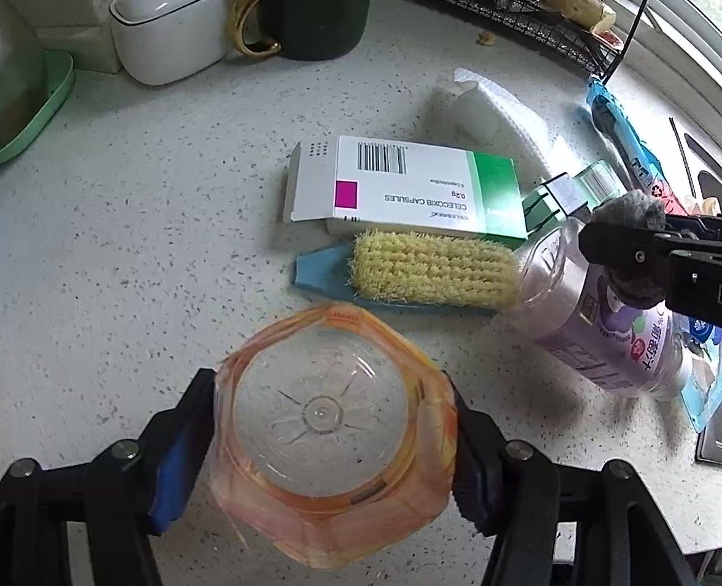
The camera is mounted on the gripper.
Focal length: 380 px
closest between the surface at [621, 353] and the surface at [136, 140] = The surface at [621, 353].
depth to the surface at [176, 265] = 18.1 centimetres.
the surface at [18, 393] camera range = 14.1 centimetres.
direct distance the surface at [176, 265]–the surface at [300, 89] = 14.9 centimetres.
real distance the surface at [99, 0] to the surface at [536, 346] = 37.5 centimetres.
